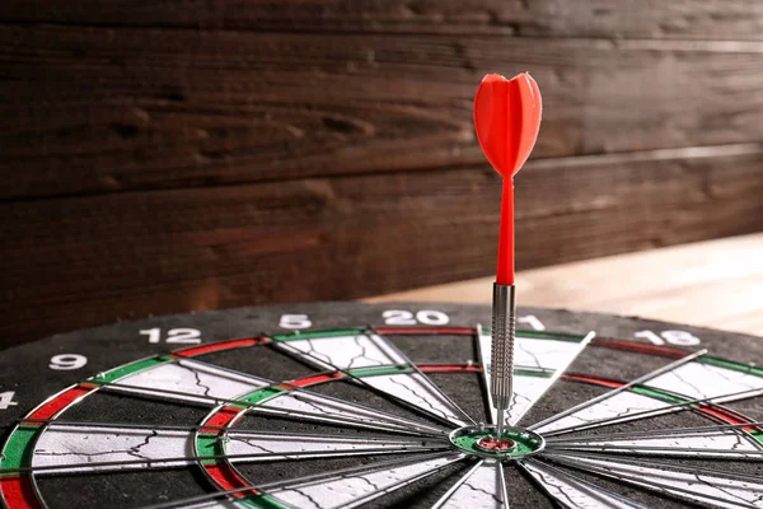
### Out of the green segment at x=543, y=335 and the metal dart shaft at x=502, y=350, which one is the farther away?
green segment

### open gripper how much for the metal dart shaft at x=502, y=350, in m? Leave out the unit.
0.008

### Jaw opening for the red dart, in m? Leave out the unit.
0.019

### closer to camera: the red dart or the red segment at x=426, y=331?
red dart

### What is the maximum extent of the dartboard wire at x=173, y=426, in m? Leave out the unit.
0.161

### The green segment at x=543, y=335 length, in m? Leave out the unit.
0.049

